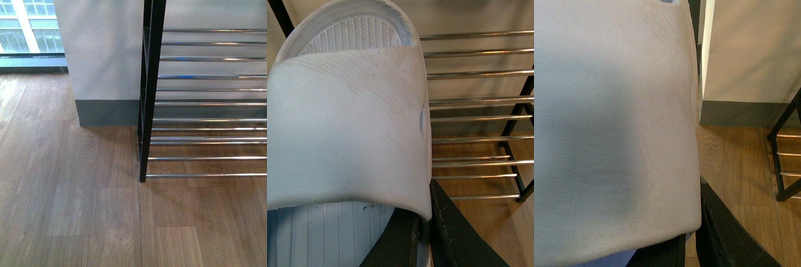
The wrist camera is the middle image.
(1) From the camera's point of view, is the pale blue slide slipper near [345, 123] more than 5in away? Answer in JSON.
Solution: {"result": false}
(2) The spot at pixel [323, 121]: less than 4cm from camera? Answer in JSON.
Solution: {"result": false}
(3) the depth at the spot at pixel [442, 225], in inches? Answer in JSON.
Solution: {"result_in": 3}
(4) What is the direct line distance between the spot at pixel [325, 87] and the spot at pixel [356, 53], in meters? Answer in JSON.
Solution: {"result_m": 0.02}
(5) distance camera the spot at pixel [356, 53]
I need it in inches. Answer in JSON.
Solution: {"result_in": 4}
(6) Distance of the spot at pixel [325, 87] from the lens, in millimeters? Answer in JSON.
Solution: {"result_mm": 86}
